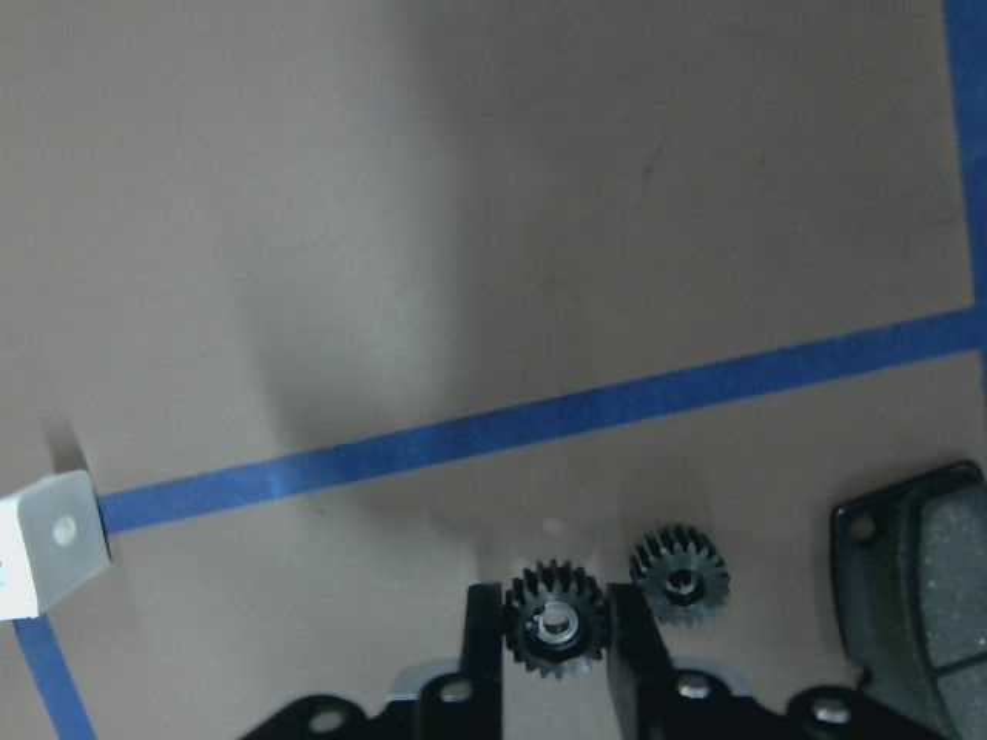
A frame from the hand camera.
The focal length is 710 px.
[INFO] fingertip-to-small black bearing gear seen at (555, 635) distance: 1.5 cm
